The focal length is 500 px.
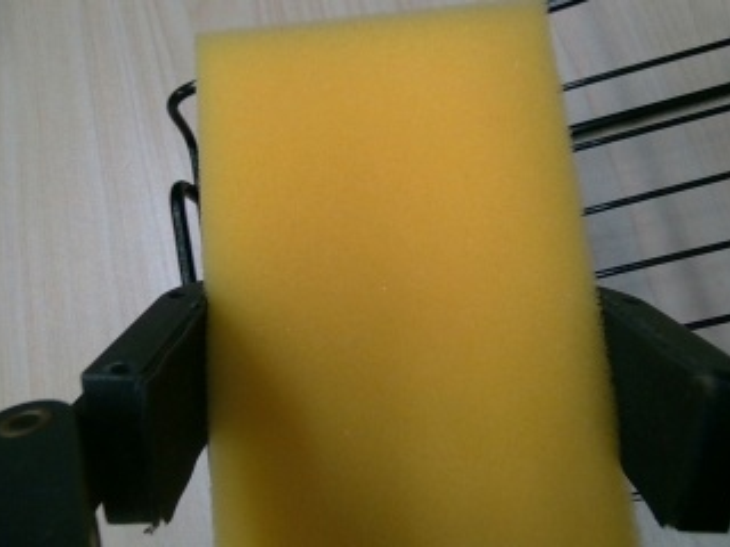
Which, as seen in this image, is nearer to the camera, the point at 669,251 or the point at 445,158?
the point at 445,158

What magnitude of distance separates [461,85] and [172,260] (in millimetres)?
141

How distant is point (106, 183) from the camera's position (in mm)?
193

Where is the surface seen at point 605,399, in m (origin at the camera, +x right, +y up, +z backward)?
(0.040, -0.021, -0.084)

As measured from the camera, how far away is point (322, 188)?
0.248ft

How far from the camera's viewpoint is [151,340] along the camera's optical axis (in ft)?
0.23

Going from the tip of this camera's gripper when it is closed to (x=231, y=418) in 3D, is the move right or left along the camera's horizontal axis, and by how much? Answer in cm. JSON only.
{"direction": "left", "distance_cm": 2.6}

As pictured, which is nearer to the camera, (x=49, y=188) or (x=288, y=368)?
(x=288, y=368)

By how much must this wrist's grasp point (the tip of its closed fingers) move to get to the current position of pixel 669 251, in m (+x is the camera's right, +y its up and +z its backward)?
(0.093, 0.013, -0.049)

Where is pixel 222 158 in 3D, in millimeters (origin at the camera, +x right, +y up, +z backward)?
(-23, 18, -78)

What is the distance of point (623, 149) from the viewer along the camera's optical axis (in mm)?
169

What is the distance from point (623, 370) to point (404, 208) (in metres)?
0.04

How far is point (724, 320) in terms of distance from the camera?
0.15 m

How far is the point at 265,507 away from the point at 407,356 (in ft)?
0.11

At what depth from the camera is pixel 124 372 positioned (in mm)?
63

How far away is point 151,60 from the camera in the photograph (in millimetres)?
201

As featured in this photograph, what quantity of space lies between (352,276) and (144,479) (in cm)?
4.1

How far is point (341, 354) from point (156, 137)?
15.3cm

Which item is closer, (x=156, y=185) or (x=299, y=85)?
(x=299, y=85)

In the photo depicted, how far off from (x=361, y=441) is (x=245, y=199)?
0.141ft

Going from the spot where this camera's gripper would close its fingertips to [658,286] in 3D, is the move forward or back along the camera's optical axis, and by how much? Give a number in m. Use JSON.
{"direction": "forward", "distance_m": 0.047}

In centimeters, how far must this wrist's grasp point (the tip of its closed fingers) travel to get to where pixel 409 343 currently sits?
3.1

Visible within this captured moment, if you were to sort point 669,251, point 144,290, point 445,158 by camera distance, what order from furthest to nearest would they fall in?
point 144,290
point 669,251
point 445,158

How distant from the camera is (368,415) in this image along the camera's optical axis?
81 mm

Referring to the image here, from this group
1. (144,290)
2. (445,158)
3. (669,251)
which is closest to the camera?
(445,158)

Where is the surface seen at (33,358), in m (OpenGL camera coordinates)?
(-0.127, -0.033, -0.183)

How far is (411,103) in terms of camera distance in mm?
75
